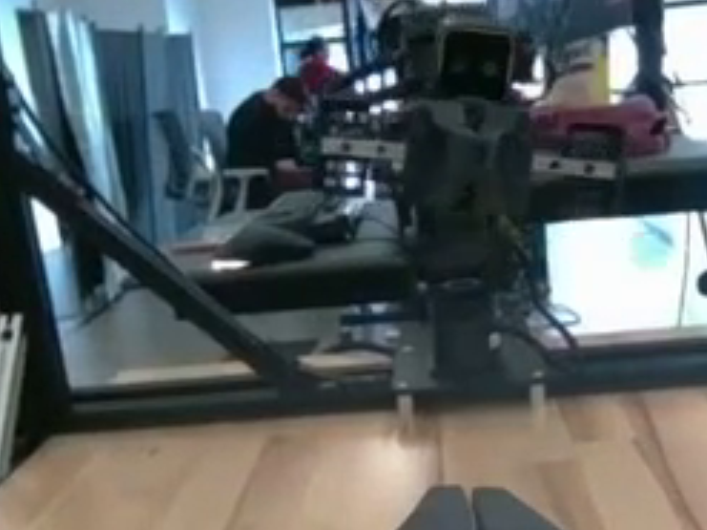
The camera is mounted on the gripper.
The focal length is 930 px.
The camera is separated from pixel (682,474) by 58.0 centimeters.
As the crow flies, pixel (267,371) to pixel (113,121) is 394.1 centimeters.
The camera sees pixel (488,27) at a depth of 55.9 centimeters.
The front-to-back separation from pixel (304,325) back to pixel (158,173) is 352.2 centimeters.
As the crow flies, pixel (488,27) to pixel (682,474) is 30.2 centimeters.
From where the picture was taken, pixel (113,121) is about 449.7 centimeters away.
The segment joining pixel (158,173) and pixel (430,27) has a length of 414.4 centimeters.
